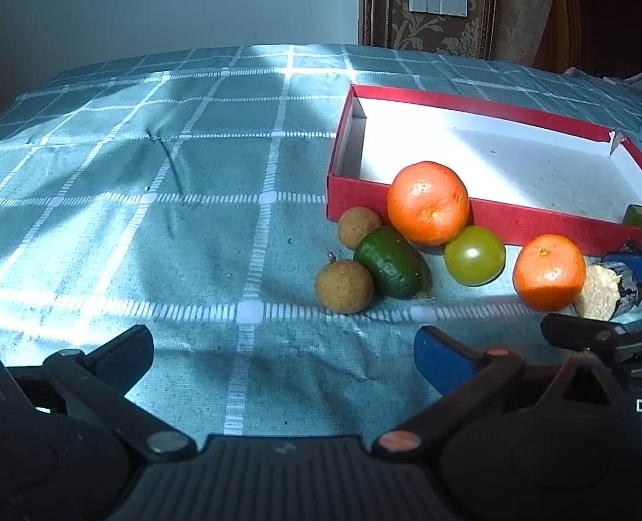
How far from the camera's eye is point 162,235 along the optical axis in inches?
9.50

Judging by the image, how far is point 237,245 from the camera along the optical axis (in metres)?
0.24

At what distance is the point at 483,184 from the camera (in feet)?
0.97

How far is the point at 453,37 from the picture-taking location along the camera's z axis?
863mm

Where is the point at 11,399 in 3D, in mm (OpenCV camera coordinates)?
(-64, 31, 61)

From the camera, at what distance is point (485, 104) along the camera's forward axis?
35.7 centimetres

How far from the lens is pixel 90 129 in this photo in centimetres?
36.8

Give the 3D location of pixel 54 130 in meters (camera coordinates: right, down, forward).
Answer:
(-0.308, -0.148, 0.366)

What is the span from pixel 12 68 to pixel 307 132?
838 mm

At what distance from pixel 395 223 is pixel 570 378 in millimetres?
138

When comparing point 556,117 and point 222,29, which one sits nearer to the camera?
point 556,117

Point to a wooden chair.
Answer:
[598,3]

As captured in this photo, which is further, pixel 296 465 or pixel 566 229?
pixel 566 229

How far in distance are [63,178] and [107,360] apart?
0.28 m

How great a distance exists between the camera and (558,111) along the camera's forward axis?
0.46 meters

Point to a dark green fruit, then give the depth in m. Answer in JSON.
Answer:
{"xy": [393, 268], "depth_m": 0.197}

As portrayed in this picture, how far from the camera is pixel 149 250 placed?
231 mm

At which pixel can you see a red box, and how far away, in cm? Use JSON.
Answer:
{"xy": [507, 217], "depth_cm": 22.6}

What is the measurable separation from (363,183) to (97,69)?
62.4 centimetres

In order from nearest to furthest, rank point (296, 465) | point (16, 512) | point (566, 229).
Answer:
point (16, 512) → point (296, 465) → point (566, 229)

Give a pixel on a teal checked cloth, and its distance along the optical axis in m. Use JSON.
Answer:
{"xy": [188, 214], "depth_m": 0.259}

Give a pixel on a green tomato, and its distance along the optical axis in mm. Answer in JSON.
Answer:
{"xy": [476, 253], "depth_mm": 203}
